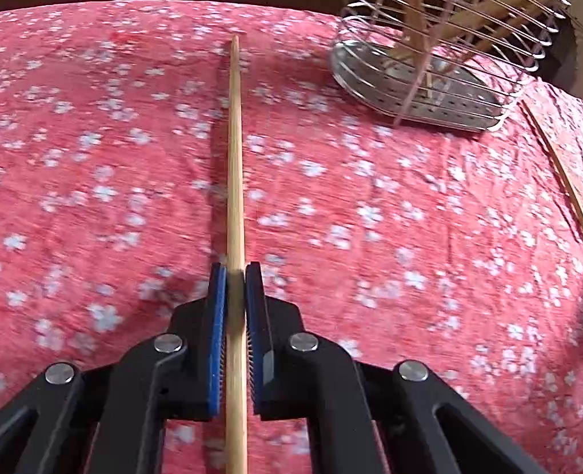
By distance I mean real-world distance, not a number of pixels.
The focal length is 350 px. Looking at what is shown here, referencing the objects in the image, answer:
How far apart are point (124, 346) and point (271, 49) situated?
206 mm

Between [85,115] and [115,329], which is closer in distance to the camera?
[115,329]

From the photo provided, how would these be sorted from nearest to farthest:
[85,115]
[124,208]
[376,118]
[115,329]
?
1. [115,329]
2. [124,208]
3. [85,115]
4. [376,118]

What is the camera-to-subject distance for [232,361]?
11.5 cm

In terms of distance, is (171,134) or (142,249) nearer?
(142,249)

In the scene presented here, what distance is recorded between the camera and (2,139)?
0.136 m

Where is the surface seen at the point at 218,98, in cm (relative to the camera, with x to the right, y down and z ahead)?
(-4.0, -7.7, 18.3)

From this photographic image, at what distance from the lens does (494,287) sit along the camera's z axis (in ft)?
0.516

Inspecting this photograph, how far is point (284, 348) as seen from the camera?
8.3 cm

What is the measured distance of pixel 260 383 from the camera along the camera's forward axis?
7.5cm

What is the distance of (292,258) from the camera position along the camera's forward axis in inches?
5.63

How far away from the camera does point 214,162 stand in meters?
0.159

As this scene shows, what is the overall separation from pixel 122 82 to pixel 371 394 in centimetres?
20.0

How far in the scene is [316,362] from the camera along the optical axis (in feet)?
0.250

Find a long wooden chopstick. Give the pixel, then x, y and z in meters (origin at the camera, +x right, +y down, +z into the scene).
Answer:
[235,158], at (-0.025, -0.036, 0.156)

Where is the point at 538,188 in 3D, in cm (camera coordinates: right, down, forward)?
(18.3, -2.6, 21.0)

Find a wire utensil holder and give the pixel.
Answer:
(450,43)

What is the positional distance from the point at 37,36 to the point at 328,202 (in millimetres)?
249

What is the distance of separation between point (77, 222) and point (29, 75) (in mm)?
130
